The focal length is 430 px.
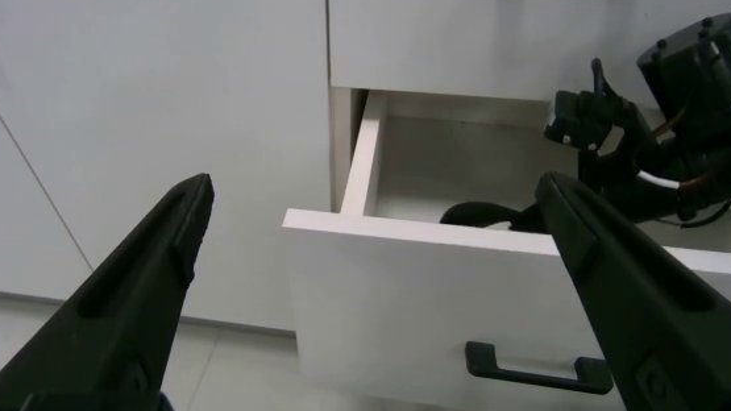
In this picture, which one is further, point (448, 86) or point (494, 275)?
point (448, 86)

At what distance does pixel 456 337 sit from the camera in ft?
1.083

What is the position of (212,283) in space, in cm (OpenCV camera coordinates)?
(-22.5, 11.5, 62.1)

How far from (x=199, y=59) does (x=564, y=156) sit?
0.500m

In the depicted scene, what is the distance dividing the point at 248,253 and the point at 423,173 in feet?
0.855

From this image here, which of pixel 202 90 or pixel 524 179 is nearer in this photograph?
pixel 202 90

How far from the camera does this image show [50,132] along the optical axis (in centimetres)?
48.1

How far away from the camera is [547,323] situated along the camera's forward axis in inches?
12.08

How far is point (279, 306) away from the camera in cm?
63.4

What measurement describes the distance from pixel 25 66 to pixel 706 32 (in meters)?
0.589

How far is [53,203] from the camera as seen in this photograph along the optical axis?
1.826 ft

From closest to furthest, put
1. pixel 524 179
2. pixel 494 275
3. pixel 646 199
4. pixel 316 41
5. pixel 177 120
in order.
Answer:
pixel 494 275
pixel 646 199
pixel 316 41
pixel 177 120
pixel 524 179

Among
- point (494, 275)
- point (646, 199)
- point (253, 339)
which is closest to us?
point (494, 275)

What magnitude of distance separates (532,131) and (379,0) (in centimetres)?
38.9

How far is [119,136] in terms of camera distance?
0.474 m

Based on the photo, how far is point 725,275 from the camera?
0.266 metres

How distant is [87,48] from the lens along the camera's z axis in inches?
16.15

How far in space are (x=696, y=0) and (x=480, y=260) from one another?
270mm

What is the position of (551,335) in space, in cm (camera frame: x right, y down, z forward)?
(13.3, 9.4, 31.4)

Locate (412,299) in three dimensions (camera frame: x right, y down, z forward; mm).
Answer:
(33, 67, 307)

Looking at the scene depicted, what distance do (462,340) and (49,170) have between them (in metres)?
0.525

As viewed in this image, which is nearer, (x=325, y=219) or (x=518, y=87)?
(x=325, y=219)

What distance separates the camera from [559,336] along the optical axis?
314mm
